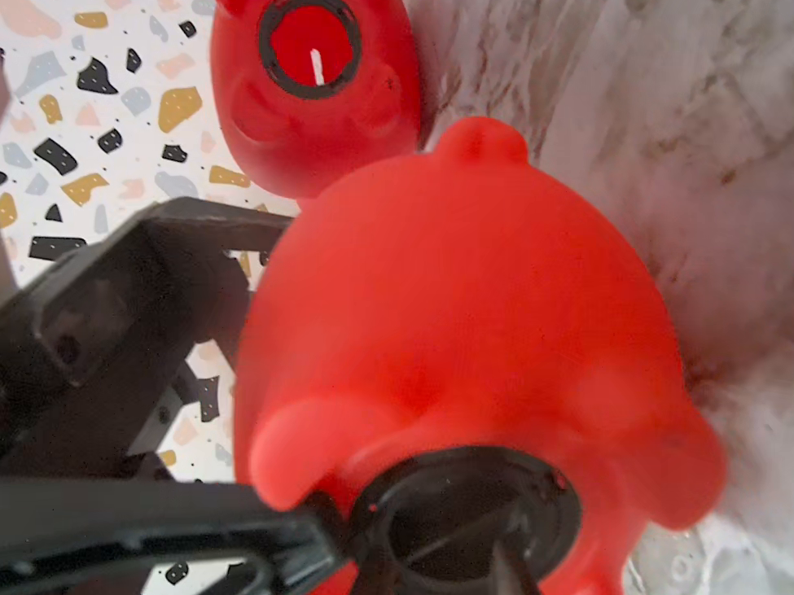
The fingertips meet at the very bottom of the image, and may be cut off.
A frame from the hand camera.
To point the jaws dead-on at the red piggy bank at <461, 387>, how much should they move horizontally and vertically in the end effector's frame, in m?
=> 0.002 right and 0.033 up
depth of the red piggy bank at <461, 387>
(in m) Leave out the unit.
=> 0.086
